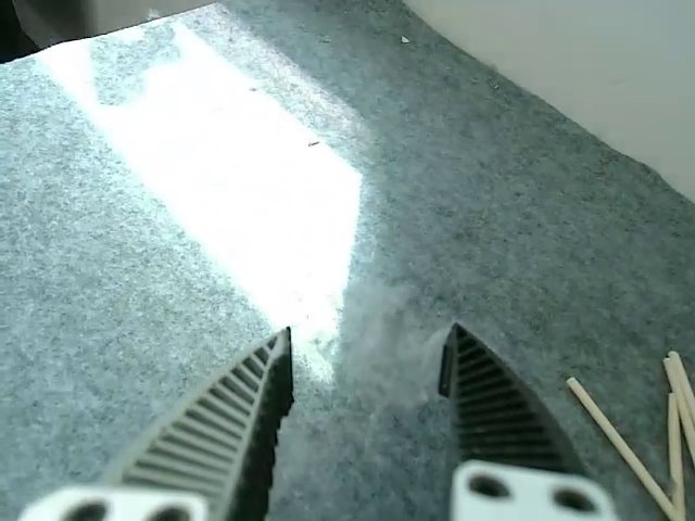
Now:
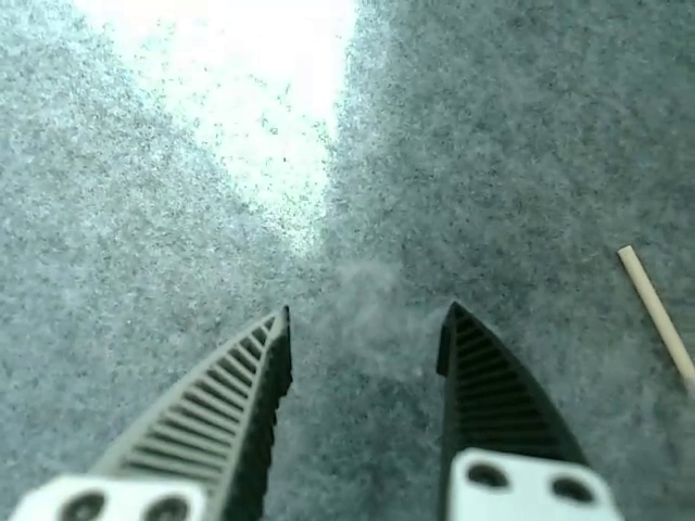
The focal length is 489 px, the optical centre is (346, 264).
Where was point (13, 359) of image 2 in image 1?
[117, 421]
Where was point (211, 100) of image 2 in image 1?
[268, 254]
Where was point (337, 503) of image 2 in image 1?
out of view
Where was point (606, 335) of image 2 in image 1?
hidden
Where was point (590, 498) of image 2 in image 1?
on the gripper
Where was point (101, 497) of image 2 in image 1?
on the gripper
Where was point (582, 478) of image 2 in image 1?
on the gripper
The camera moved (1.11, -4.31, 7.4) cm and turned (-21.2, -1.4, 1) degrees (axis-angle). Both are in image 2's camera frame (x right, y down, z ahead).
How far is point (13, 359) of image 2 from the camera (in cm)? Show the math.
In image 1: (117, 421)
Lens distortion: small
Without the rotation = (117, 421) rotated by (21.2, 1.4, -1) degrees = (143, 238)
Disparity in x = 143 - 13 = 130 px
Pixels from centre = 143 - 346 = -203 px
Depth = (focal length × move right - pixels from centre × move ahead) / disparity = (489 × 1.11 - (-203) × 7.4) / 130 = (542.79 - (-1502.2)) / 130 = 2044.99 / 130 = 15.7 cm
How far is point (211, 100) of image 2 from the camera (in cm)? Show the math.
In image 1: (268, 254)
Lens distortion: small
Without the rotation = (268, 254) rotated by (21.2, 1.4, -1) degrees = (273, 65)
Disparity in x = 273 - 211 = 62 px
Pixels from centre = 273 - 346 = -73 px
Depth = (focal length × move right - pixels from centre × move ahead) / disparity = (489 × 1.11 - (-73) × 7.4) / 62 = (542.79 - (-540.2)) / 62 = 1082.99 / 62 = 17.5 cm
